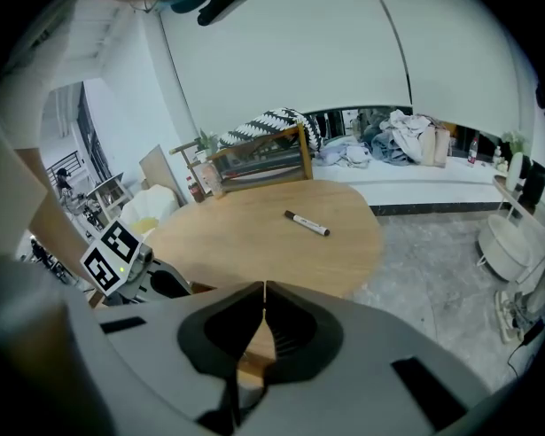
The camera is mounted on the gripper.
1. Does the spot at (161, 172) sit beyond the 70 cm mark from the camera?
yes
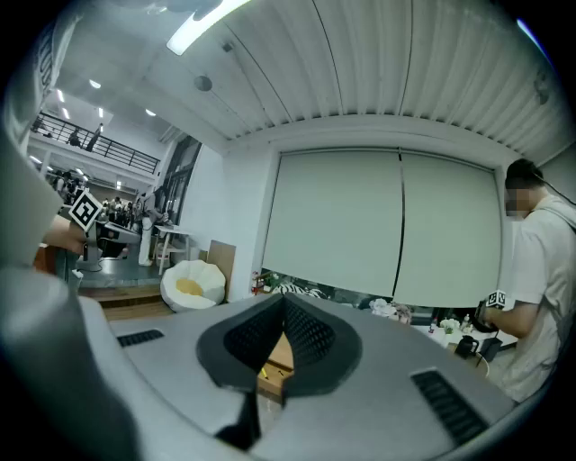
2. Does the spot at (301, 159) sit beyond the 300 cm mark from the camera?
no
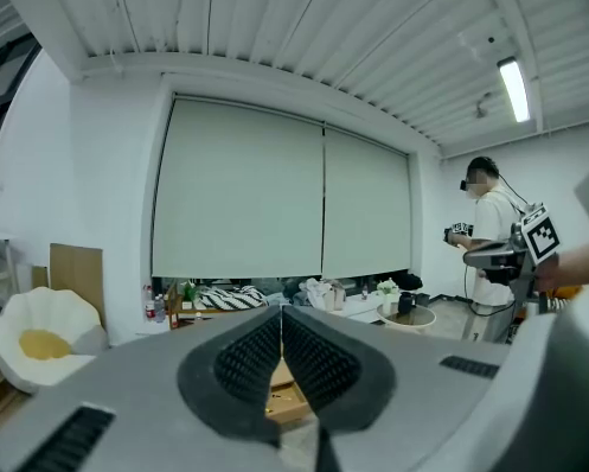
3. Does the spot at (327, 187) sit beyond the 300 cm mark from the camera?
no
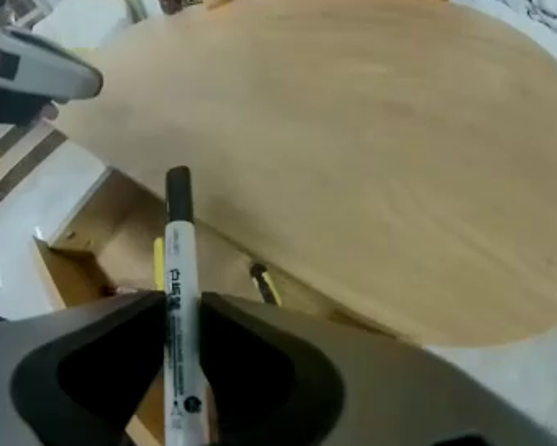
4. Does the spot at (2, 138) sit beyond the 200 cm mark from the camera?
no
